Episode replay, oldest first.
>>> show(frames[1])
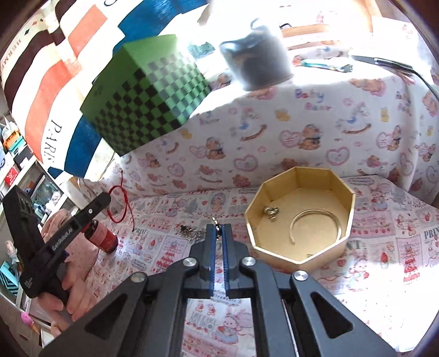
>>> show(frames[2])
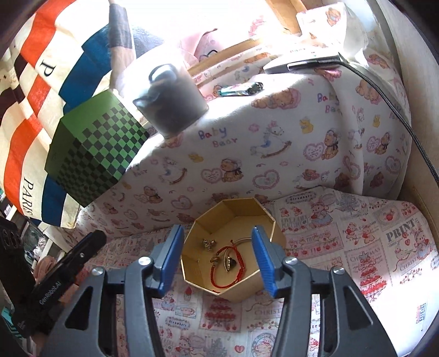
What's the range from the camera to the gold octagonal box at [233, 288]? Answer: 13.1 cm
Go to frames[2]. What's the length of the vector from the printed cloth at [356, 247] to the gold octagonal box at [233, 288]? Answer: 14.2 cm
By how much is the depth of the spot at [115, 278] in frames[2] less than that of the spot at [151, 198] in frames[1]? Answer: 34.0 cm
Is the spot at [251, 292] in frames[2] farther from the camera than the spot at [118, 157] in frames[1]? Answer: no
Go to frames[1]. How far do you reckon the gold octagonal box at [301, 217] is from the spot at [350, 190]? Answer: 7.2 cm
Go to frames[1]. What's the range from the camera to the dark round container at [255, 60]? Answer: 14.3 cm
